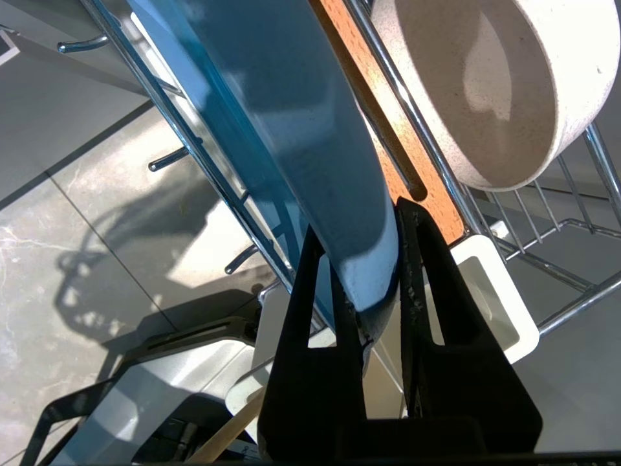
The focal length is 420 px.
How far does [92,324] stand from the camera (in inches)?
33.05

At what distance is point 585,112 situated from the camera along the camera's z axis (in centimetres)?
16.1

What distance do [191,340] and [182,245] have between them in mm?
243

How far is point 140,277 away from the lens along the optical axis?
2.675ft

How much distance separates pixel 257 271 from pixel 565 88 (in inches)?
27.99

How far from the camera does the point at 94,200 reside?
787mm

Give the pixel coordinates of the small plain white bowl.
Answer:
(506,85)

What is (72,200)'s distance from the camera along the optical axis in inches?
30.96

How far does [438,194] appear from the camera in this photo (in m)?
0.205

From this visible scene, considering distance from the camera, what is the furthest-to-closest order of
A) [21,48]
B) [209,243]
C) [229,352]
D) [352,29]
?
[209,243]
[229,352]
[21,48]
[352,29]

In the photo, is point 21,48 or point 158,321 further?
point 158,321

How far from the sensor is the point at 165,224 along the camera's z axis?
79.8cm

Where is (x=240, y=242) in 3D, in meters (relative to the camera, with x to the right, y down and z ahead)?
(-0.132, 0.018, 0.808)

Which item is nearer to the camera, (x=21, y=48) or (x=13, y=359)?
(x=21, y=48)

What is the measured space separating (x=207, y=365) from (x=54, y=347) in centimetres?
44.4

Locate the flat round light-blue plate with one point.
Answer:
(310, 129)

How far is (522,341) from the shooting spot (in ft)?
0.727

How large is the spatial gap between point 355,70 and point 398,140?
38mm

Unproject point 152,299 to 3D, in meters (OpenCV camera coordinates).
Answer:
(-0.303, 0.128, 0.824)

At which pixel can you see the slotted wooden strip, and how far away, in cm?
(433, 193), 20.5 cm
